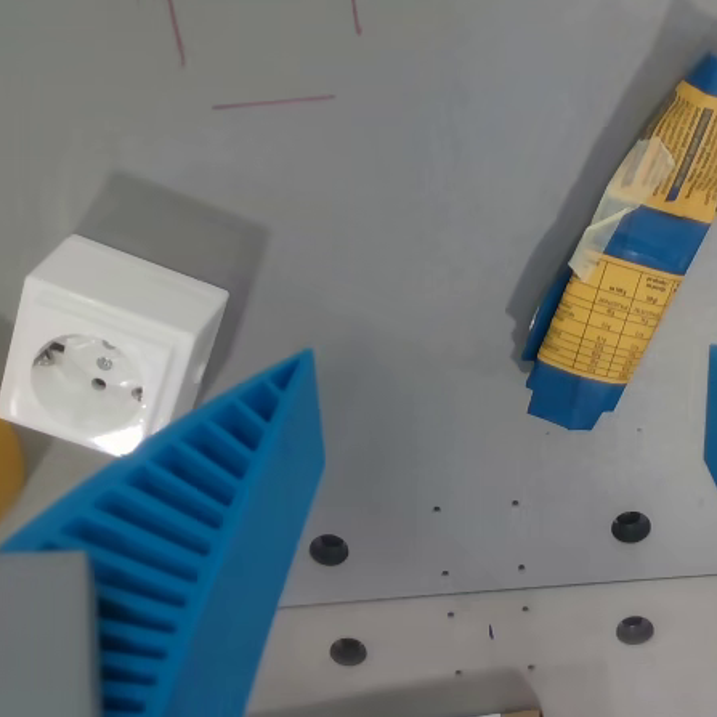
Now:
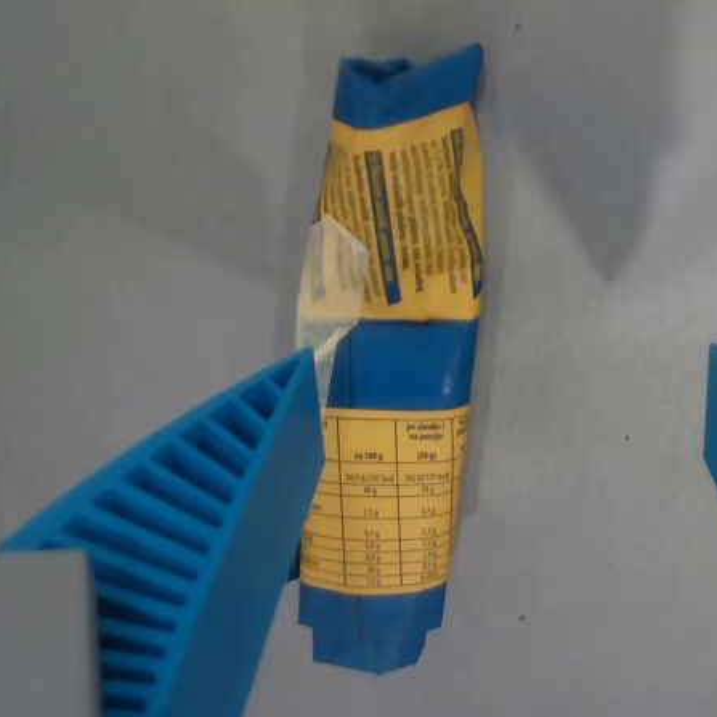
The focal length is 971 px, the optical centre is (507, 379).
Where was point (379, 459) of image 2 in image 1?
[623, 294]
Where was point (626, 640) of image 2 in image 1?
[697, 462]
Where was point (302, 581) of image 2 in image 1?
[538, 360]
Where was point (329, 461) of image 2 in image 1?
[591, 287]
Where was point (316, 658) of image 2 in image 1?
[530, 411]
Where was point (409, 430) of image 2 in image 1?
[648, 281]
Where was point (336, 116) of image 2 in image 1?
[688, 82]
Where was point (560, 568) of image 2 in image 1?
[675, 403]
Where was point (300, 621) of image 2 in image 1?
[527, 385]
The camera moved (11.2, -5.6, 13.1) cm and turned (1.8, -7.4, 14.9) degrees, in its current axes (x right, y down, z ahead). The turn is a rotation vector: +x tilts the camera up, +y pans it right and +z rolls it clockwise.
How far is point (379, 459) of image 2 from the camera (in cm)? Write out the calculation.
Same point in image 1: (623, 294)
Lens distortion: small
With the camera's turn undone = (623, 294) rotated by (-1.8, 7.4, -14.9) degrees = (728, 279)
Shift in x = 728 - 379 = 349 px
Pixels from centre = 728 - 507 = 221 px
Depth = (focal length · move right - pixels from centre · move ahead) / shift = (971 · 11.2 - 221 · 13.1) / 349 = (10875.2 - 2895.1) / 349 = 7980.1 / 349 = 22.9 cm
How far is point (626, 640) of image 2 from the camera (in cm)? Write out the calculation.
Same point in image 1: (697, 462)
Lens distortion: small
With the camera's turn undone = (697, 462) rotated by (-1.8, 7.4, -14.9) degrees = (850, 426)
Shift in x = 850 - 626 = 224 px
Pixels from centre = 850 - 507 = 343 px
Depth = (focal length · move right - pixels from centre · move ahead) / shift = (971 · 11.2 - 343 · 13.1) / 224 = (10875.2 - 4493.3) / 224 = 6381.9 / 224 = 28.5 cm
